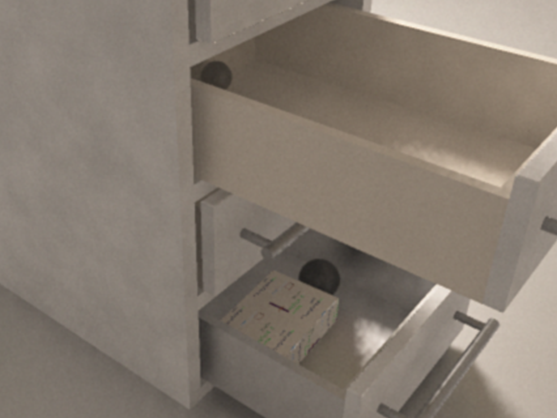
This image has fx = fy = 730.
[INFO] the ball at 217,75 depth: 59.4 centimetres.
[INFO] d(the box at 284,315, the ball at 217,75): 21.6 centimetres.
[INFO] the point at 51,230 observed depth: 61.6 centimetres.
